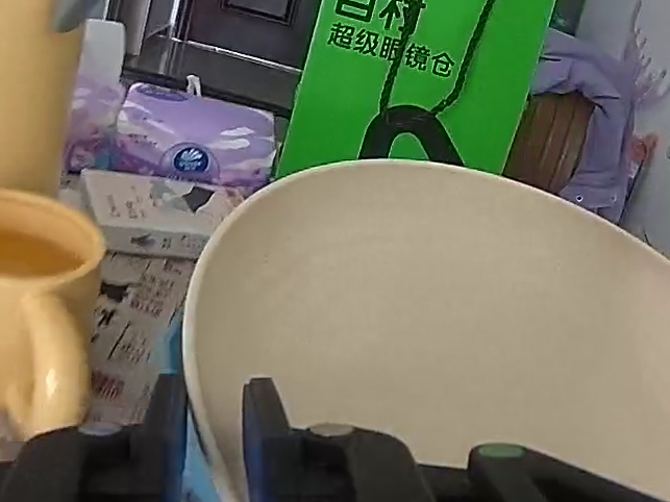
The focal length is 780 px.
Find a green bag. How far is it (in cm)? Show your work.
Location: (432, 24)
Opposite edges: (312, 38), (527, 95)
Size in the image = √((527 - 312)² + (95 - 38)²) = 222 px
True size ≈ 17.1 cm
Distance = focal length × true size / size in the image = 780 × 17.1 / 222 = 60.1 cm
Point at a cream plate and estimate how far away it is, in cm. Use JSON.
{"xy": [449, 310], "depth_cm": 23.6}
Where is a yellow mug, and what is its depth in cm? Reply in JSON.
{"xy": [21, 306], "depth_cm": 32.8}
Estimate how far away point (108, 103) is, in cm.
64.8
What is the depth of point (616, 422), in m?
0.215
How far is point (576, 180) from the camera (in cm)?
117.5
